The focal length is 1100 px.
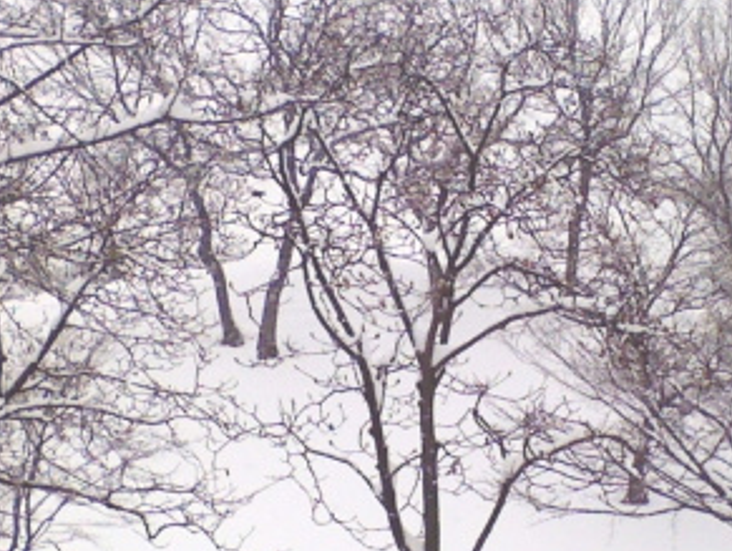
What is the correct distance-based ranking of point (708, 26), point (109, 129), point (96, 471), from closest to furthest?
point (109, 129)
point (96, 471)
point (708, 26)

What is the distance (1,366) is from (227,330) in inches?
560

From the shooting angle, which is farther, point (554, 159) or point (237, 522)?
point (237, 522)

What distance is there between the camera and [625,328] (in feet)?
20.0

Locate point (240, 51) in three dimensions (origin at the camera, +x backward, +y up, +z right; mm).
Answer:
(-8811, 1758, -978)

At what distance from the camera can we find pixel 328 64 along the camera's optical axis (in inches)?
282

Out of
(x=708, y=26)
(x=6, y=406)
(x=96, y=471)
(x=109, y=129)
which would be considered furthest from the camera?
(x=708, y=26)

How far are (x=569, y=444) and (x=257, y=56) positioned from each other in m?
5.53

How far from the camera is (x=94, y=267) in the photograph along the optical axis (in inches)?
296

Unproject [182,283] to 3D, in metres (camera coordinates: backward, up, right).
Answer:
(-8.47, -0.06, -1.38)

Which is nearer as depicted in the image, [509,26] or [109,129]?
[109,129]

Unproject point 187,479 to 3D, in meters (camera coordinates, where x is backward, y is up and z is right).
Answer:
(-19.38, -3.55, -3.09)

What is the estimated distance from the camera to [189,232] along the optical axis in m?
9.36

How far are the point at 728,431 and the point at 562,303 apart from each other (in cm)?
672

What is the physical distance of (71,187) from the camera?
8780mm

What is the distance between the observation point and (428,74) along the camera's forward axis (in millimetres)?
7025

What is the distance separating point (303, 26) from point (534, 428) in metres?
3.50

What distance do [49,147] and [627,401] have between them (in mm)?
9220

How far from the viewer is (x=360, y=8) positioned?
745 cm

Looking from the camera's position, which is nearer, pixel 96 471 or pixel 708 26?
pixel 96 471

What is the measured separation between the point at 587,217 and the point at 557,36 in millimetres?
1163

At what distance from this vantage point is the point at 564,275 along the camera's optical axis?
699 centimetres

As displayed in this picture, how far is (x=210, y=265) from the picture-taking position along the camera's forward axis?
898 centimetres
